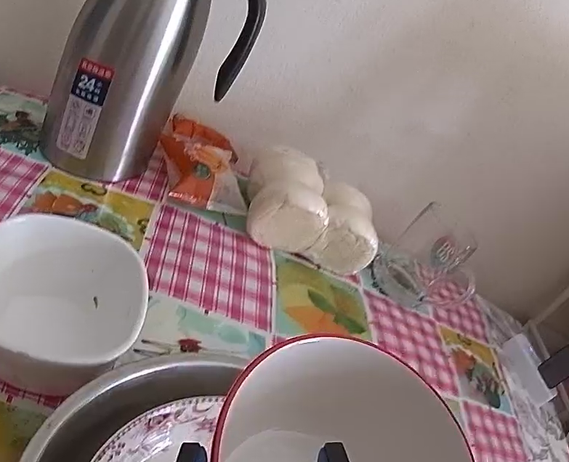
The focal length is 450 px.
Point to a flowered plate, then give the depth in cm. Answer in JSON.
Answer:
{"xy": [147, 460], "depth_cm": 20.0}

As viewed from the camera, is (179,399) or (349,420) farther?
(179,399)

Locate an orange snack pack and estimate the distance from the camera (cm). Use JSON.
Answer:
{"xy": [201, 163], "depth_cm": 45.1}

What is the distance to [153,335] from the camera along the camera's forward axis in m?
0.312

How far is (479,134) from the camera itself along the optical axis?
0.598 meters

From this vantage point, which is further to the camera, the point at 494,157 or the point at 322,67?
the point at 494,157

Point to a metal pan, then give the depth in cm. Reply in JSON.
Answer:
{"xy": [59, 446], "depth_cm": 16.6}

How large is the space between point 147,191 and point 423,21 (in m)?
0.396

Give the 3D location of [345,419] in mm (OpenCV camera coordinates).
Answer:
(26, 77, 172)

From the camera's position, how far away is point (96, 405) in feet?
0.630

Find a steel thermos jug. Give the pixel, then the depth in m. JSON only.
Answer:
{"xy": [147, 54], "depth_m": 0.364}

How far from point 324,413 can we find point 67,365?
0.425ft

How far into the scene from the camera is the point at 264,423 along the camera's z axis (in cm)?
16.4

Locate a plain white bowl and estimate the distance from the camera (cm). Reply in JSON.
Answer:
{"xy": [56, 293], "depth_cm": 28.5}

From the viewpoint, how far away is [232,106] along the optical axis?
22.13 inches

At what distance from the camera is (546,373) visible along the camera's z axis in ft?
1.844

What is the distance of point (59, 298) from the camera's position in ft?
0.940

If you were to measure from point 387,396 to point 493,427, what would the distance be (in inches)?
15.09

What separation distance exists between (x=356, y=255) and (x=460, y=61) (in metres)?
0.310

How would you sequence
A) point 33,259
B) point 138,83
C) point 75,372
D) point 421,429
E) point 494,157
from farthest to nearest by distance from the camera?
point 494,157
point 138,83
point 33,259
point 75,372
point 421,429

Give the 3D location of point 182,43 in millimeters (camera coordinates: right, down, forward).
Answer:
(-89, -179, 382)

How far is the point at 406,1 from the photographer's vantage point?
1.621ft
